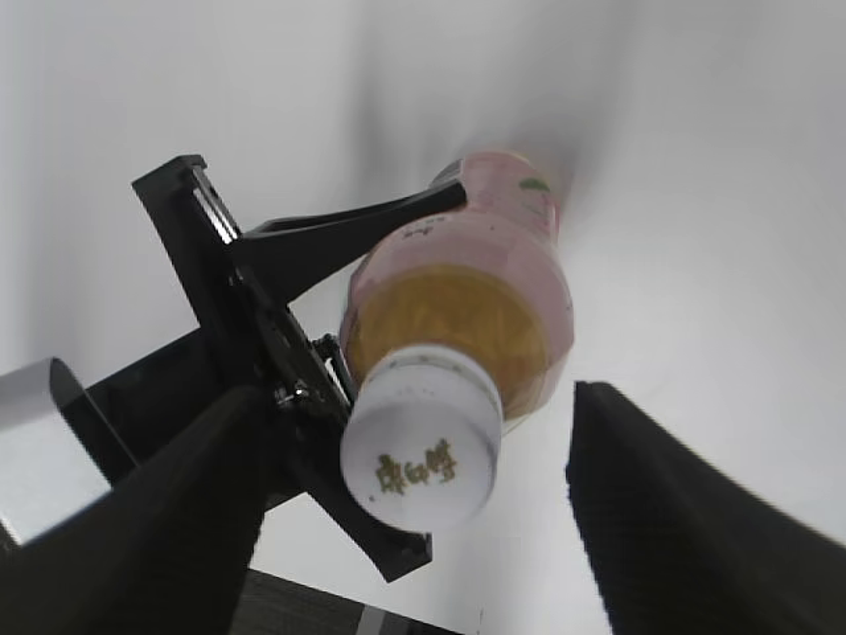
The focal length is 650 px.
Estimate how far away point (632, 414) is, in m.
0.103
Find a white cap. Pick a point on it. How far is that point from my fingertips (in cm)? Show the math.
Where the fingertips would meet: pixel (420, 429), depth ≈ 12.1 cm
White cap: pixel (424, 430), depth ≈ 11.8 cm
Ahead = object depth - fingertip depth = 11.8 - 12.1 = -0.3 cm
Right of the fingertips ≈ 0.1 cm
Down from the fingertips ≈ -0.1 cm
Total distance = √(ahead² + right² + down²) = √((-0.3)² + 0.1² + (-0.1)²) = 0.3 cm
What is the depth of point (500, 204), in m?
0.206
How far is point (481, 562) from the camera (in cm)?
36.0
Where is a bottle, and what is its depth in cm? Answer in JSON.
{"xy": [456, 327], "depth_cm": 14.4}
